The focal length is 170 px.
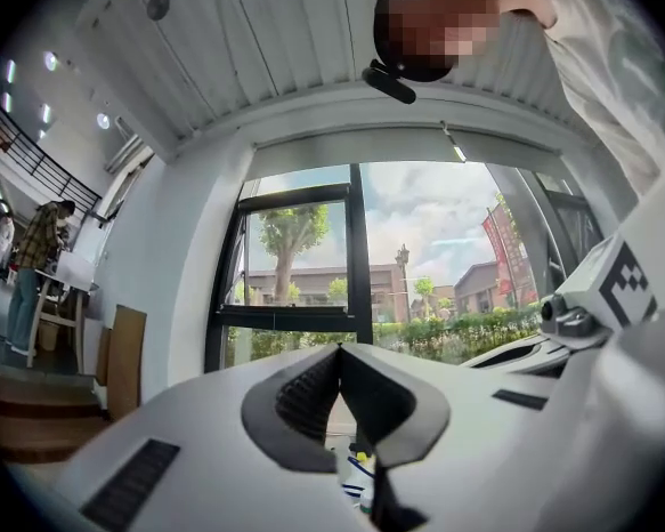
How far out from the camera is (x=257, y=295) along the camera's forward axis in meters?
1.054

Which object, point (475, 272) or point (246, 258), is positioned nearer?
point (475, 272)

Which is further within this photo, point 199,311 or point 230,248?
point 230,248

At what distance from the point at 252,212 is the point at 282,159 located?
1.622 ft

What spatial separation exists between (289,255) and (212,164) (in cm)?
95.0

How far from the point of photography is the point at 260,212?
1.240 metres

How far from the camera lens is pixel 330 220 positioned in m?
1.101

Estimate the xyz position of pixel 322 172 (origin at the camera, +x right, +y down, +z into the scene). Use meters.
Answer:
(-0.079, -0.696, 1.183)

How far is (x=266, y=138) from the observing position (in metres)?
1.308

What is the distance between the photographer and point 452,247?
2.991 feet

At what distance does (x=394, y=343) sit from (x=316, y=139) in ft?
5.148

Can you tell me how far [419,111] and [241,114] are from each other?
1571 mm

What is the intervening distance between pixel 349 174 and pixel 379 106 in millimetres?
678

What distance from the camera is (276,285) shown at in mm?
1043

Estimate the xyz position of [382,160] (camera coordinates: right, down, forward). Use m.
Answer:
(0.343, -0.722, 1.032)

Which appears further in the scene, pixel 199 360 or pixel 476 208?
pixel 476 208

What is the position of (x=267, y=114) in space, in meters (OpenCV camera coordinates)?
(-0.588, -1.343, 1.171)

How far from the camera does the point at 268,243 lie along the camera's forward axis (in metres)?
1.147

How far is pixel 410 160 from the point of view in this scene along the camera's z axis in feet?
3.284

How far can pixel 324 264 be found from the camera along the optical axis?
3.343ft

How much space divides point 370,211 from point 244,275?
3.089 feet
